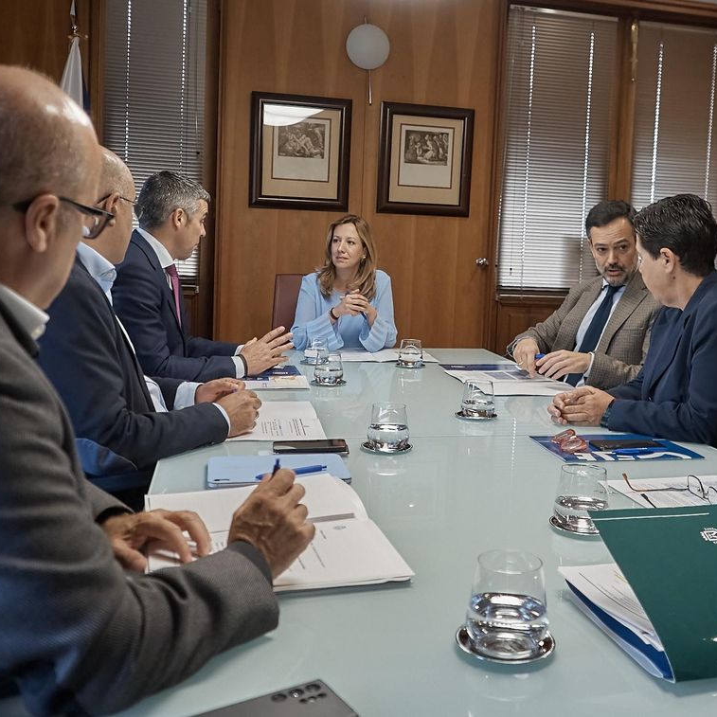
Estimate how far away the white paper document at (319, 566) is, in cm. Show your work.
Edge pixels: (147, 496), (413, 575)
Real size parallel to the image plane: about 41.0 cm
Size in the image = sqrt((413 - 147)^2 + (575 - 496)^2) = 277 px
Focal length: about 880 px
Depth = focal length * real size / size in the image = 880 * 41.0 / 277 = 130.3 cm
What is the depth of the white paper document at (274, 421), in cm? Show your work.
Edge pixels: (233, 438), (326, 438)
Real size parallel to the image plane: about 23.1 cm
Size in the image = 326 - 233 = 93 px
Depth = focal length * real size / size in the image = 880 * 23.1 / 93 = 218.6 cm
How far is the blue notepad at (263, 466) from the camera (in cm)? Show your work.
Edge pixels: (206, 473), (346, 465)
Real size parallel to the image plane: about 27.2 cm
Size in the image = sqrt((346 - 206)^2 + (473 - 465)^2) = 140 px
Depth = focal length * real size / size in the image = 880 * 27.2 / 140 = 171.0 cm
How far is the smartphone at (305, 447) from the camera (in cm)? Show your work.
Edge pixels: (272, 447), (348, 447)
Real size parallel to the image plane: about 16.4 cm
Size in the image = 348 - 272 = 76 px
Depth = focal length * real size / size in the image = 880 * 16.4 / 76 = 189.9 cm
